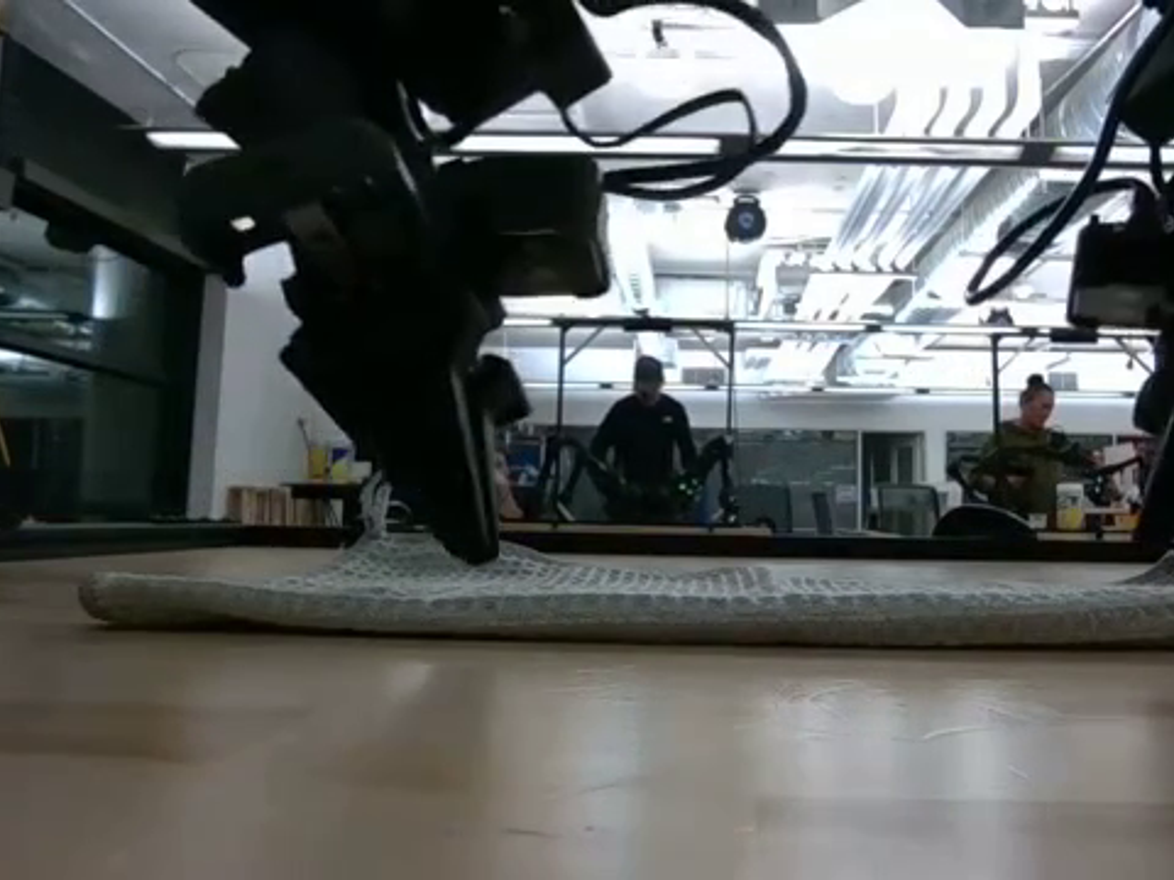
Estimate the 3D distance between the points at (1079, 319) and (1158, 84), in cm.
10.6
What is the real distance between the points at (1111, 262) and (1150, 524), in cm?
11.2
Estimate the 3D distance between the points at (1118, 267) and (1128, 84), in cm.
7.8
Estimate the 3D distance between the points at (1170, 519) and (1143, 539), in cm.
1.3
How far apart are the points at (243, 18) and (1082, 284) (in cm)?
36.1
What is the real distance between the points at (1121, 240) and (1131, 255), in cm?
0.9
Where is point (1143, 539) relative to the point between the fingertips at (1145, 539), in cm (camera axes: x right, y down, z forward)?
-0.3, 0.0, -0.3
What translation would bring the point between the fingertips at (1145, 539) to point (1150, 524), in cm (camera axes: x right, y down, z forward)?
-0.1, -0.7, -0.5
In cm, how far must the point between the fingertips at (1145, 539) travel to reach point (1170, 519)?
1.3
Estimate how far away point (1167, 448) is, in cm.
32.6
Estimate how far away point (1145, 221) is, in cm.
32.7
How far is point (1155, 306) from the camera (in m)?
0.356
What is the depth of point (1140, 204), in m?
0.329
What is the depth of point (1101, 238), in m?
0.332
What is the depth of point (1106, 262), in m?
0.343
